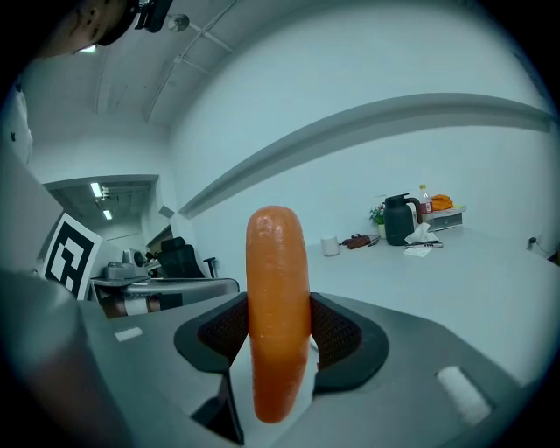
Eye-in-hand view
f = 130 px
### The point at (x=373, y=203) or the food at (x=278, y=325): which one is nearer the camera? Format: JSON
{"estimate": "food at (x=278, y=325)"}

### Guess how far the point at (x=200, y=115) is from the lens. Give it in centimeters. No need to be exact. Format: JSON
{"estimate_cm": 109}

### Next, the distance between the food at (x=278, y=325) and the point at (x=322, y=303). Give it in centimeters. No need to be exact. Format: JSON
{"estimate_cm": 3}

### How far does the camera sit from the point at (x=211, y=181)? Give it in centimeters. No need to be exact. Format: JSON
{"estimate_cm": 109}

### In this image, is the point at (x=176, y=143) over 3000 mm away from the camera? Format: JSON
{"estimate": false}

